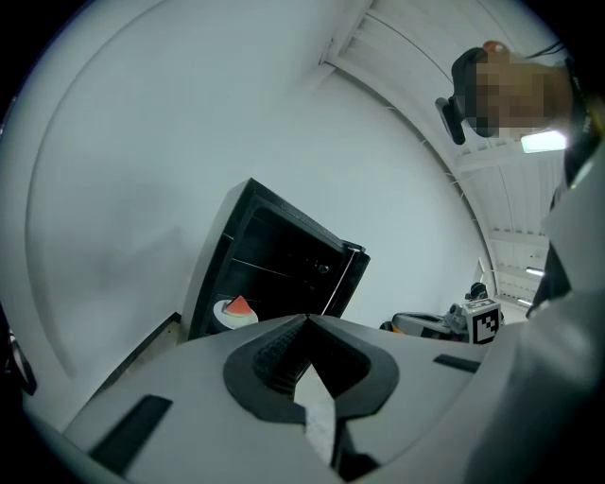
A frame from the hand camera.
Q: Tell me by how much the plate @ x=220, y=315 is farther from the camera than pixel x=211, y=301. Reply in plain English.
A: Relative to pixel x=211, y=301, the plate @ x=220, y=315 is further back by 140 millimetres.
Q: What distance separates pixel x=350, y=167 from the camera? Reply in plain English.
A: Measured from the camera, pixel x=350, y=167 is 1053 millimetres away.
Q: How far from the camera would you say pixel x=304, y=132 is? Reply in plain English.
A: Pixel x=304, y=132 is at a depth of 938 millimetres.
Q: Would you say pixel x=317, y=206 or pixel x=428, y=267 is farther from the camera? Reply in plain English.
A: Looking at pixel x=317, y=206 and pixel x=428, y=267, the one further back is pixel x=428, y=267.
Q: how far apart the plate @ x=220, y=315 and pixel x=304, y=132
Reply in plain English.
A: The segment joining the plate @ x=220, y=315 and pixel x=304, y=132 has a length of 1236 millimetres.
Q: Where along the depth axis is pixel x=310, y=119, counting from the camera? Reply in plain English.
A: The image puts pixel x=310, y=119 at a depth of 932 millimetres.
